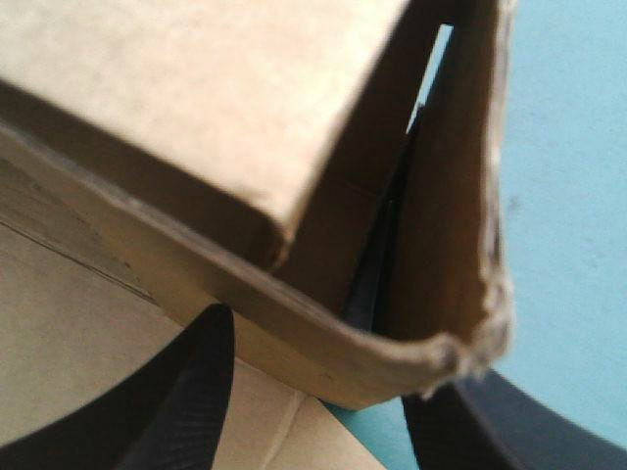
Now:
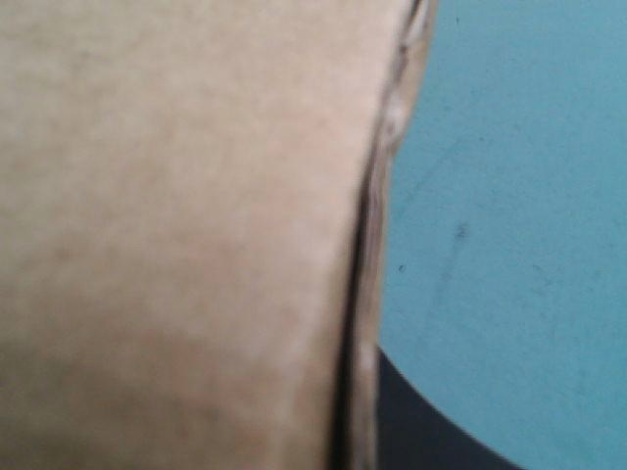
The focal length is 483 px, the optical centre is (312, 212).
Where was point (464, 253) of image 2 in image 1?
[516, 224]
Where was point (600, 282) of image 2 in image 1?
out of view
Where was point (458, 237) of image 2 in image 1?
[509, 209]
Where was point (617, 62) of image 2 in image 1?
out of view
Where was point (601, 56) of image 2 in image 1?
out of view
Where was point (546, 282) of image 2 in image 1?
[598, 254]
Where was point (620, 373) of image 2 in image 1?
out of view
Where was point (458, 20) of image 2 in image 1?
out of view
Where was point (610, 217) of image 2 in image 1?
out of view
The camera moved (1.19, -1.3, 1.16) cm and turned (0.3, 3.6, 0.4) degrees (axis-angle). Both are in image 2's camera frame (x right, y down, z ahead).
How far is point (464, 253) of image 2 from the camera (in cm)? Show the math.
Same point in image 1: (516, 224)
Lens distortion: small
Without the rotation = (516, 224) rotated by (-0.3, -3.6, -0.4) degrees = (481, 225)
Disparity in y = 225 - 253 = -28 px
Pixels from centre = 225 - 212 = 13 px
Depth = (focal length × move down - pixels from centre × move ahead) / disparity = (483 × (-1.3) - 13 × 1.16) / (-28) = (-627.9 - 15.08) / (-28) = -642.98 / (-28) = 23.0 cm
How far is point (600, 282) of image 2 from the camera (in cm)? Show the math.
Same point in image 1: out of view, so can't triangulate
Estimated depth ≈ 23.5 cm
